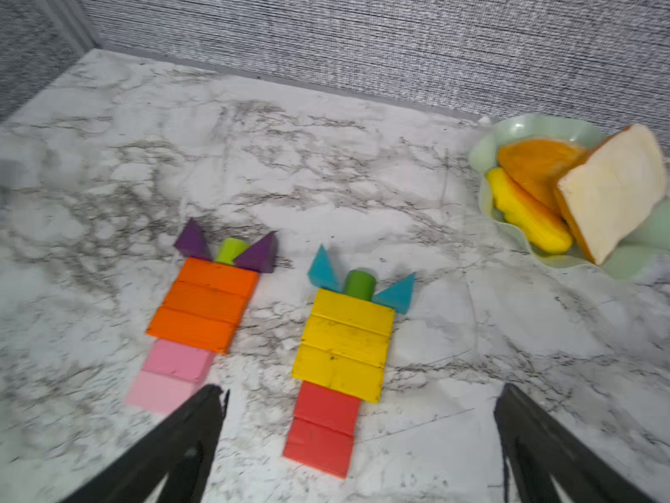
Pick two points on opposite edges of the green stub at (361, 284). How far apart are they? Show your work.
Real size ≈ 3.6 cm
Edges: (345, 280), (374, 288)
Size in the image = √((374 − 345)² + (288 − 280)²) = 30 px
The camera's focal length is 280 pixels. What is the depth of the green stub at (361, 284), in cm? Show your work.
Depth = focal length × real size / size in the image = 280 × 3.6 / 30 = 33.6 cm
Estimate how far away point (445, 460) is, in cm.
26.4
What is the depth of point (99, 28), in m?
0.561
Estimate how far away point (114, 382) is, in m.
0.295
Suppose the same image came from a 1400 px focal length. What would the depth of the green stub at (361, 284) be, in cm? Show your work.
Depth = focal length × real size / size in the image = 1400 × 3.6 / 30 = 168.0 cm
